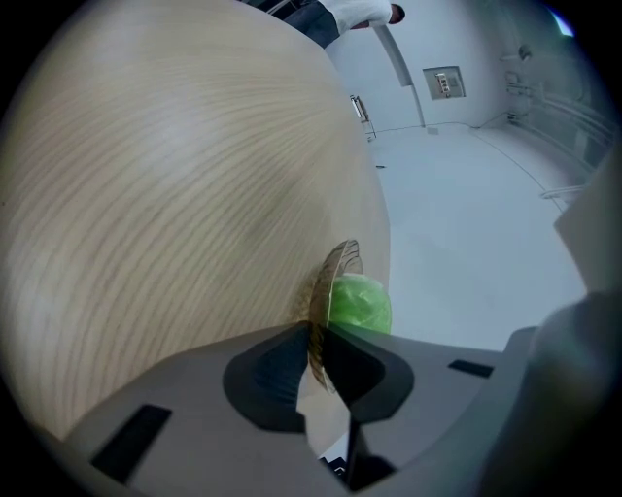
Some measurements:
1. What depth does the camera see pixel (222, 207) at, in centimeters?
Estimated at 7.7 centimeters.
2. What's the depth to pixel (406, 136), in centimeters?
It's 162.6 centimeters away.
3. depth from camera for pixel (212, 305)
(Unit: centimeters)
Close to 7.2 centimeters.
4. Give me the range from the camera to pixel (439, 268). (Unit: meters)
Pixel (439, 268) sits about 0.592 meters away.
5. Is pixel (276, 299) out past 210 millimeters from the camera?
no
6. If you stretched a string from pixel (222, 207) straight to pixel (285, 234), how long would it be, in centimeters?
Approximately 5.5 centimeters.
